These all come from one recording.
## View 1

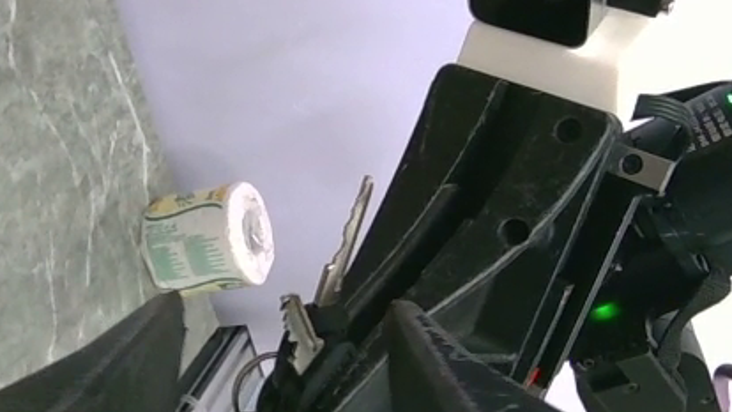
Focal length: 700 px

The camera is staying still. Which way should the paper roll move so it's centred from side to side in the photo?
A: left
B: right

B

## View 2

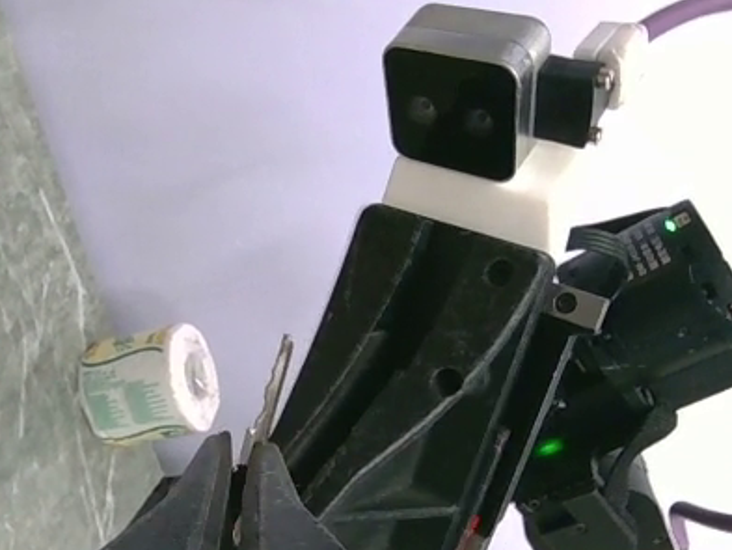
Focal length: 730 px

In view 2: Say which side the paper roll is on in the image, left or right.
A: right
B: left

B

